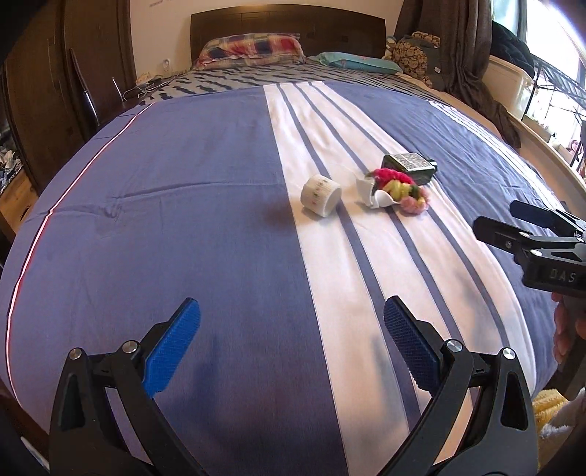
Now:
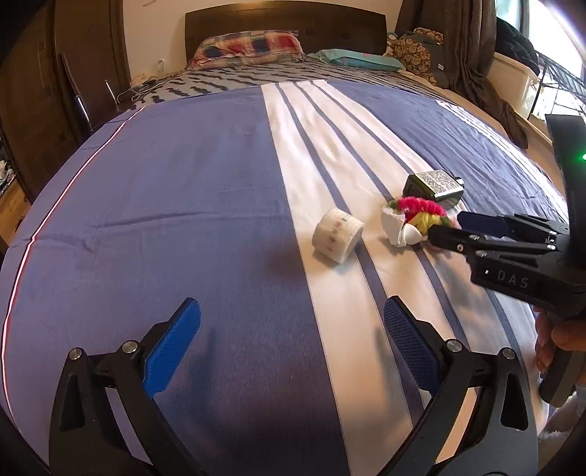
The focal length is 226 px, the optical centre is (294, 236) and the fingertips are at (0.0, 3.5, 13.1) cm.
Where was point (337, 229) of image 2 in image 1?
[319, 187]
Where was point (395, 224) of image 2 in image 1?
[366, 187]
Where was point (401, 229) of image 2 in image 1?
[373, 191]
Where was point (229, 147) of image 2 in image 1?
[234, 136]
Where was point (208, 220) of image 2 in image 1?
[218, 187]
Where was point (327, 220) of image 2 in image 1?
[312, 181]
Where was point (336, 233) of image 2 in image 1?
[318, 190]
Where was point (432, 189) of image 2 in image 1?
[403, 166]
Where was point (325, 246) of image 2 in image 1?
[310, 201]
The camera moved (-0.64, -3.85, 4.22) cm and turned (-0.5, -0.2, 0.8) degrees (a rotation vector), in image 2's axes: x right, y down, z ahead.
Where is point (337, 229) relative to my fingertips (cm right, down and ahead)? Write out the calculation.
Match in image 1: (319, 187)
Lens distortion: small
Without the rotation = (319, 187) rotated by (0.5, 0.2, -0.8) degrees = (319, 185)
Shift in y = 185 - 229 = -44 px
Pixels from centre = 185 - 236 = -51 px
Depth = (focal length * move down - pixels from centre * move ahead) / shift = (226 * (-3.85) - (-51) * 4.22) / (-44) = (-870.1 - (-215.22)) / (-44) = -654.88 / (-44) = 14.9 cm
Right of the camera = (x - centre x) * depth / focal length = (337 - 294) * 14.9 / 226 = 2.8 cm
Down from the camera = (y - centre y) * depth / focal length = (229 - 236) * 14.9 / 226 = -0.5 cm
Offset = (right, down, depth) - fingertips = (2.8, -0.5, 14.9) - (0.0, 3.5, 13.1) = (2.8, -4.0, 1.8) cm
Between the fingers? no
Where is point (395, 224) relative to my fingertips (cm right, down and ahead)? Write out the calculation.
Match in image 1: (366, 187)
Lens distortion: small
Without the rotation = (366, 187) rotated by (0.5, 0.2, -0.8) degrees = (366, 184)
Shift in y = 184 - 224 = -40 px
Pixels from centre = 184 - 236 = -52 px
Depth = (focal length * move down - pixels from centre * move ahead) / shift = (226 * (-3.85) - (-52) * 4.22) / (-40) = (-870.1 - (-219.44)) / (-40) = -650.66 / (-40) = 16.3 cm
Right of the camera ≈ 7.8 cm
Down from the camera ≈ -0.9 cm
Offset = (right, down, depth) - fingertips = (7.8, -0.9, 16.3) - (0.0, 3.5, 13.1) = (7.8, -4.4, 3.2) cm
Between the fingers? no
